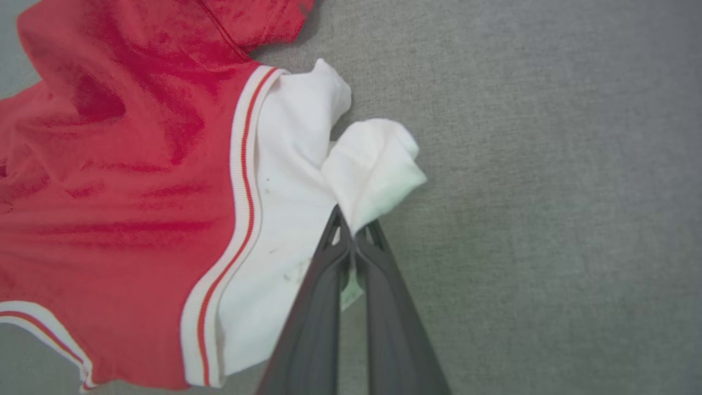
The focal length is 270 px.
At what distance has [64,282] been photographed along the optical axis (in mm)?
147

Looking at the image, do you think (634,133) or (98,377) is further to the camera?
(98,377)

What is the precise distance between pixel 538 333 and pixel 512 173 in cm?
7.7

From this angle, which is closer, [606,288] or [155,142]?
[606,288]

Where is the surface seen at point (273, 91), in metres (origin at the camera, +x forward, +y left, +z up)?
(0.129, 0.037, 0.050)

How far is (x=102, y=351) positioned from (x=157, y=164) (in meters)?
0.11

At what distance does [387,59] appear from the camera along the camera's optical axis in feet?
0.50

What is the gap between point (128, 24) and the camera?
13.8 cm

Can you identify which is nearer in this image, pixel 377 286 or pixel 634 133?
pixel 377 286

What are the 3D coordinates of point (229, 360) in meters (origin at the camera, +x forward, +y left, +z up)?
(0.128, 0.059, -0.081)

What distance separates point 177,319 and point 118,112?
128 millimetres

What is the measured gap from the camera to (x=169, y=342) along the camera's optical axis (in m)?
0.13

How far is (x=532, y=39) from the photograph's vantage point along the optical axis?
141mm

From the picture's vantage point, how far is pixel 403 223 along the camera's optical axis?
5.45 inches

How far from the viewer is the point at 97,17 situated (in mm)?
133

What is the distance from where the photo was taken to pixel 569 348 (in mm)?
118

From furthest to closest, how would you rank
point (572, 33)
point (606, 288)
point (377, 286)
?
1. point (572, 33)
2. point (606, 288)
3. point (377, 286)

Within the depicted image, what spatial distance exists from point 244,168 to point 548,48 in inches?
6.70

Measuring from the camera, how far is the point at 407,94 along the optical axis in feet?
0.48

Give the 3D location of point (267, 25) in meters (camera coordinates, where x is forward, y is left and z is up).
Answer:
(0.149, 0.047, 0.096)

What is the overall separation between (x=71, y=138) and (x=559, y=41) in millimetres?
291

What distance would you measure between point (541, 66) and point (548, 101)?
0.02 m

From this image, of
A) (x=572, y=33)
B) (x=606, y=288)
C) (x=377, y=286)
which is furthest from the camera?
(x=572, y=33)
